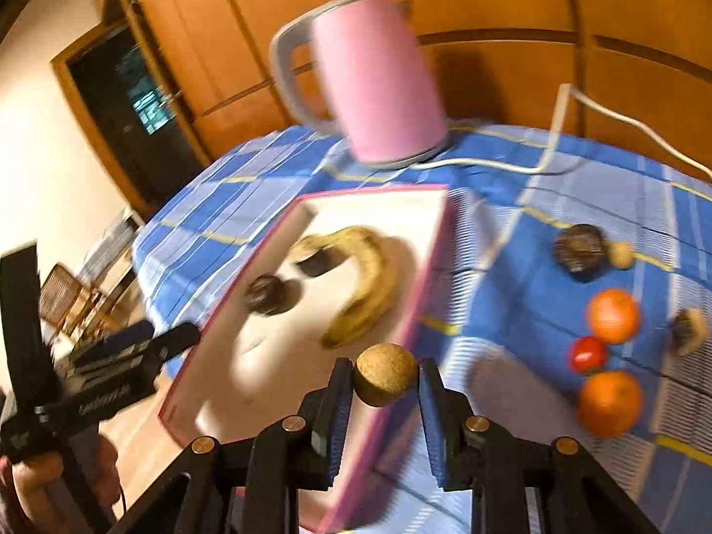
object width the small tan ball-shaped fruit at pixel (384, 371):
1.0 inches.
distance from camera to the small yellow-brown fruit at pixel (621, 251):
7.5 inches.
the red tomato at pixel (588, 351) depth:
6.0 inches.
